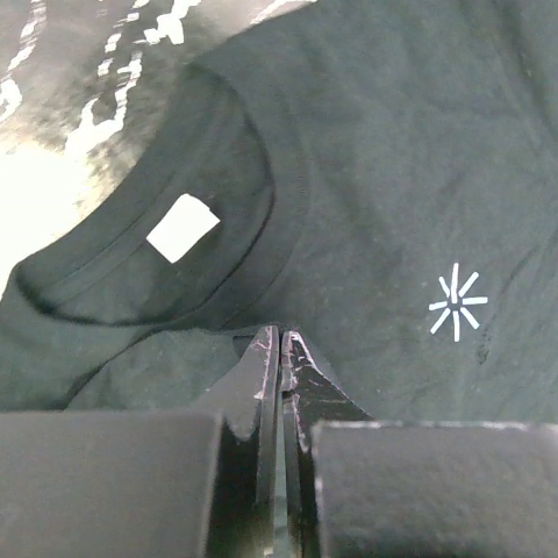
the white label at (188, 220) width (real) - 21 millimeters.
the white label at (188, 220) maximum length - 35 millimeters.
farther of the black t-shirt and the white label at (188, 220) - The black t-shirt.
